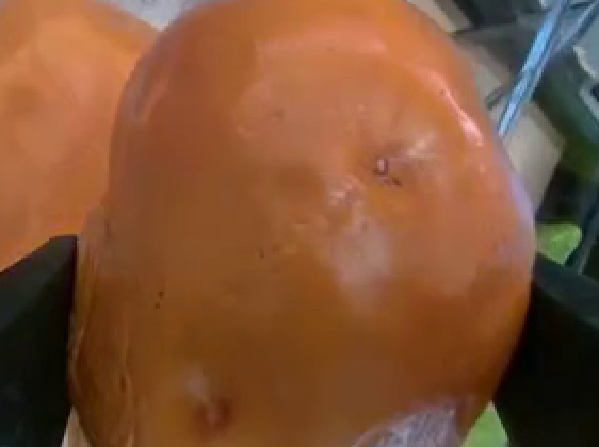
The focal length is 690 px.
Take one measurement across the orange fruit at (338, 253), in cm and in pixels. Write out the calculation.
True span ≈ 5.9 cm
Edges: (79, 253), (533, 253)
Span in pixels = 533 - 79 = 454 px
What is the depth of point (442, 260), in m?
0.079
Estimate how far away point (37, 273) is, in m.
0.090
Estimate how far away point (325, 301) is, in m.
0.075
